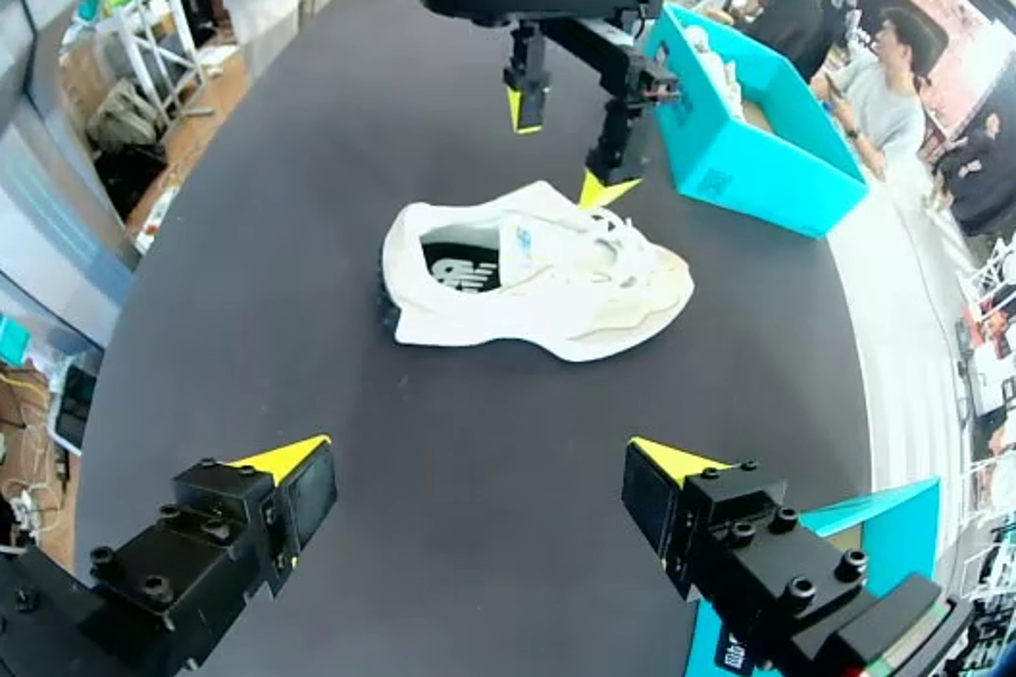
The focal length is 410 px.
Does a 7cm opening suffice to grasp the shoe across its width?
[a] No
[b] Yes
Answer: a
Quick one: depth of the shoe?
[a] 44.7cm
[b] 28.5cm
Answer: b
